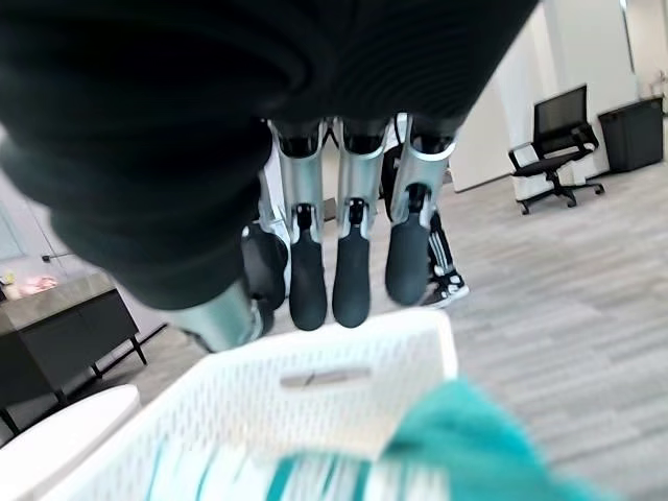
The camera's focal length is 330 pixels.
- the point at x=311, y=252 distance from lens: 0.136 meters.
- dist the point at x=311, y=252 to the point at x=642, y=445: 1.095 meters.
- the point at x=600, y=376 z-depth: 1.017 meters.
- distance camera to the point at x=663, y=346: 1.035 meters.
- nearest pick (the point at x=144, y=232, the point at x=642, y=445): The point at x=144, y=232.
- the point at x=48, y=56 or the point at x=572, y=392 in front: The point at x=48, y=56.
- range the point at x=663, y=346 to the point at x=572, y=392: 0.356 meters.
